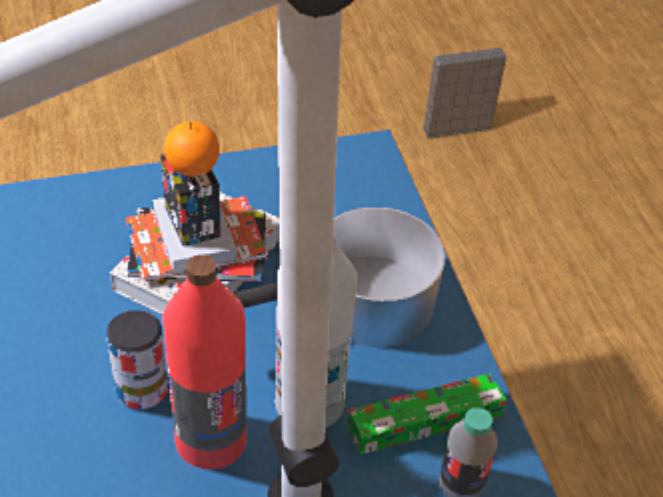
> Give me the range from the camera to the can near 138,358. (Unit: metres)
1.28 m, roughly.
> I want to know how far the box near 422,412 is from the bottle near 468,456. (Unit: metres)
They're about 0.12 m apart.
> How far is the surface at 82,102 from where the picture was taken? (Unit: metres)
Close to 2.83 m.
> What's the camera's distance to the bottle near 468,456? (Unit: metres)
1.22 m, roughly.
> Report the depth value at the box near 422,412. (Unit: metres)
1.33 m, roughly.
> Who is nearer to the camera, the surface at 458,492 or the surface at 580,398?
It looks like the surface at 458,492 is nearer.
